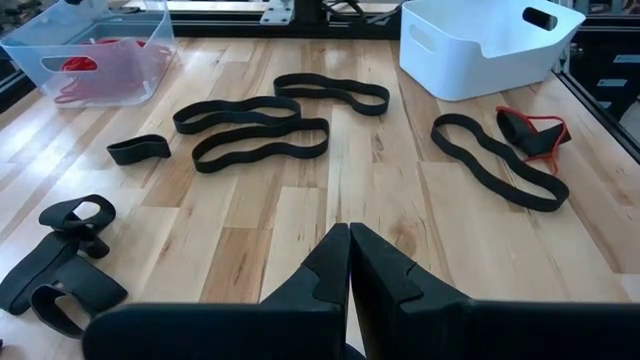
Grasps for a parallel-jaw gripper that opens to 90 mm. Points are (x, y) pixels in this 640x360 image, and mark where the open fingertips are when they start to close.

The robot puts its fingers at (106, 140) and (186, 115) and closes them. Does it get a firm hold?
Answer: No

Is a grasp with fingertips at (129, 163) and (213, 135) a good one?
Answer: No

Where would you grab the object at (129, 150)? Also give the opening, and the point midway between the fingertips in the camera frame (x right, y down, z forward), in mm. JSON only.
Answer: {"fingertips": [[98, 160], [185, 146]], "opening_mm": 86, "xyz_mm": [-186, -30, 334]}

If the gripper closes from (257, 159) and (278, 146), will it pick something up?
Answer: No

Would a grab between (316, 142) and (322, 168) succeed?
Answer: No

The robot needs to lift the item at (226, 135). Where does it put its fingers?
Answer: [[256, 145], [267, 163]]

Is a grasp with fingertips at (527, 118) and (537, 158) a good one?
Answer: No

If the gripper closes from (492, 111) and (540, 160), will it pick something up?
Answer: Yes

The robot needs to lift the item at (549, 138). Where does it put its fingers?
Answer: [[490, 111], [556, 155]]

